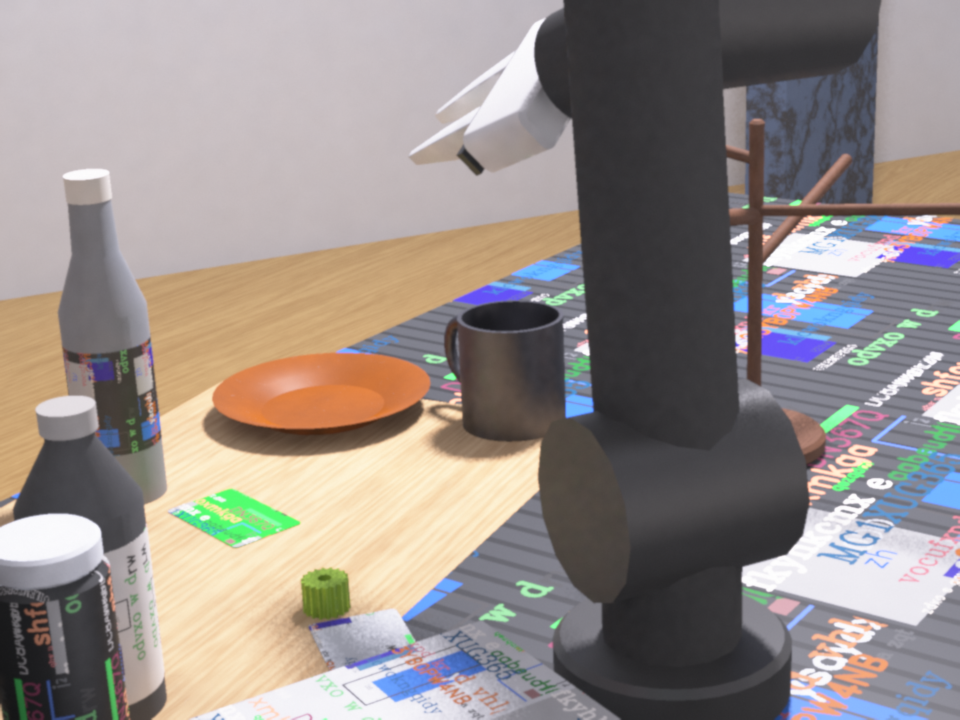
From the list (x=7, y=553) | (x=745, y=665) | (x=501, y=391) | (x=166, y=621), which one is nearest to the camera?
(x=7, y=553)

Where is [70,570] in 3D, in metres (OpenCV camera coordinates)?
(-0.192, 0.099, 0.785)

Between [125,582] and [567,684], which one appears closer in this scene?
[567,684]

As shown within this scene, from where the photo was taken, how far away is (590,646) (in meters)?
0.89

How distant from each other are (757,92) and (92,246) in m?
2.79

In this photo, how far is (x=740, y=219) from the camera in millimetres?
1137

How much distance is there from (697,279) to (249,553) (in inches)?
16.31

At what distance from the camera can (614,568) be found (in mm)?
826

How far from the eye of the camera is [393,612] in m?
1.00

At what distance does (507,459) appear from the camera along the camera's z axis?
1.22 meters

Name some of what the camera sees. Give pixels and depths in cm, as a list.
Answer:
- gear [325,593]: 99.4 cm
- mug [508,368]: 123.3 cm

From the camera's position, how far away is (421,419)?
4.278 feet

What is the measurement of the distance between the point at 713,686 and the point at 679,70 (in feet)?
1.00

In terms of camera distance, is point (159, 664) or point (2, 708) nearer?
point (2, 708)

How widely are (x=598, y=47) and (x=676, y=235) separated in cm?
9.6

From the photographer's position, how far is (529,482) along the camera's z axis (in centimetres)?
117.9

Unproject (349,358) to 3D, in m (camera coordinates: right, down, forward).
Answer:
(-0.109, -0.001, 1.397)

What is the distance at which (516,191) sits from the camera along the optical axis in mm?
4620
